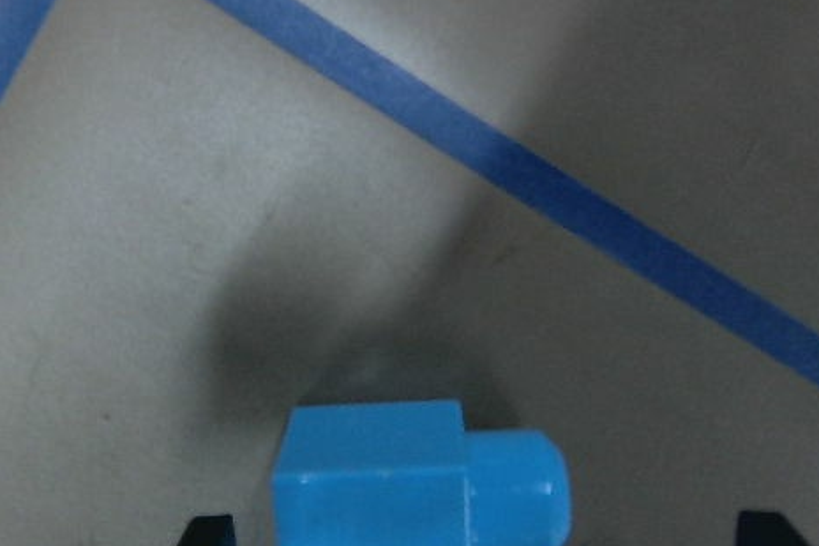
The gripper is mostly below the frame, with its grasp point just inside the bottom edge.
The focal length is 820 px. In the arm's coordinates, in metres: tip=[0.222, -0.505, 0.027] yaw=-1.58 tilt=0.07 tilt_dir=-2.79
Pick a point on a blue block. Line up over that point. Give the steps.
Blue block: at (419, 525)
Going straight down, the gripper lands at: (489, 518)
Gap right in the image ≈ -0.014 m
Gap up in the image ≈ 0.004 m
Image right, in the arm's axes = (cos(yaw), sin(yaw)) = (cos(-1.58), sin(-1.58)) = (-0.009, -1.000)
Image up, in the arm's axes = (-sin(yaw), cos(yaw)) = (1.000, -0.009)
Move = gap right × image right + gap up × image up = -0.014 × (-0.009, -1.000) + 0.004 × (1.000, -0.009) = (0.004, 0.014) m
Target = tip + move = (0.222, -0.505) + (0.004, 0.014) = (0.226, -0.491) m
Distance to move = √(0.004² + 0.014²) = 0.015 m
Lined up before moving (within 0.02 m)? 0.015 < 0.02, so yes
